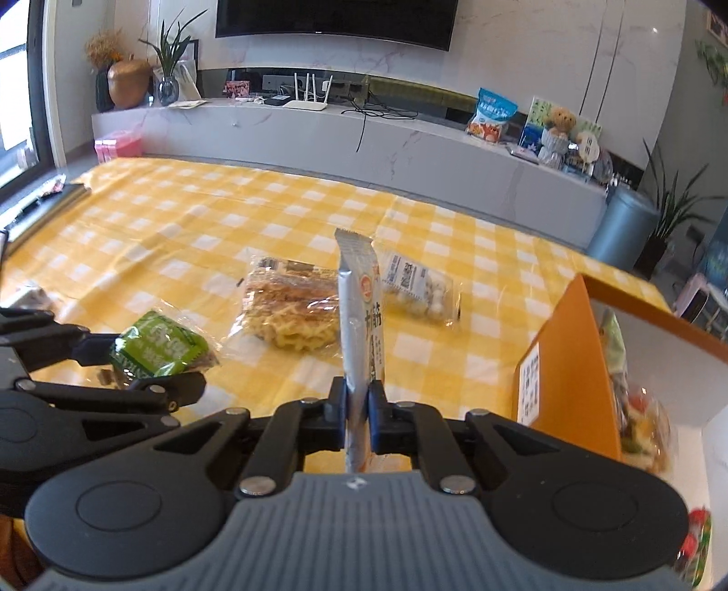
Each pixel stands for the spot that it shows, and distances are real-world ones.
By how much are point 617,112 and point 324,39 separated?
4.920 ft

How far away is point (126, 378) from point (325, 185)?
0.422 m

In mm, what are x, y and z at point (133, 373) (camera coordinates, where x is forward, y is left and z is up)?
(146, 119, -35)

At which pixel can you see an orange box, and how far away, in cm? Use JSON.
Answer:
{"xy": [573, 364], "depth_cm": 17.0}

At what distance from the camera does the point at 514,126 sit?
136.4cm

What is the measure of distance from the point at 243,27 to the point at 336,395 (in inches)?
75.93

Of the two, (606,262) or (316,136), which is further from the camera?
(316,136)

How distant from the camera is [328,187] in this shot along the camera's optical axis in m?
0.491

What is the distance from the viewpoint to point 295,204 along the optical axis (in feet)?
1.446

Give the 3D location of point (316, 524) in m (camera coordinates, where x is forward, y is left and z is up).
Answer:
(0.046, 0.007, -0.035)

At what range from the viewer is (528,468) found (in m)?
0.057

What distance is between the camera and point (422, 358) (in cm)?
27.4

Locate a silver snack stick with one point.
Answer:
(362, 318)

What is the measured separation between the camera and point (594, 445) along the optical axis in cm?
12.1

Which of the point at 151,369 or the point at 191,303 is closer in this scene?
the point at 151,369

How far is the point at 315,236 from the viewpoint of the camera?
0.387 m

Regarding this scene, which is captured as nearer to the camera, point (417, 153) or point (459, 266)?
point (459, 266)

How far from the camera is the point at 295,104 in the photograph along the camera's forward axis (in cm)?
141.6

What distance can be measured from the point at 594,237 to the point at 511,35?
1.018 meters
